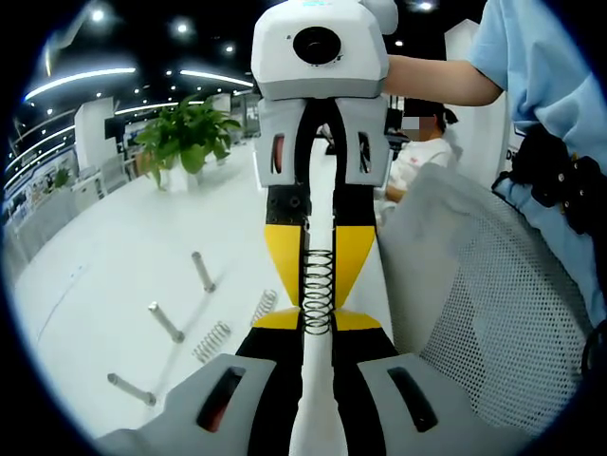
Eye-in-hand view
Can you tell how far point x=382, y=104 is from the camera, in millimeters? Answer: About 105 millimeters.
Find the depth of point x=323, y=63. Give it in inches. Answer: Roughly 3.2 inches from the viewpoint.
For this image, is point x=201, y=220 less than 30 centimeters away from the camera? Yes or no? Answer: no
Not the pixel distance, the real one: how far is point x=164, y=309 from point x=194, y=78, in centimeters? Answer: Somewhere around 607.1 centimeters.
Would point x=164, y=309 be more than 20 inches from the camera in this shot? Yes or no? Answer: no
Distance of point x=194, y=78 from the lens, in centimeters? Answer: It's roughly 368.3 centimeters from the lens.
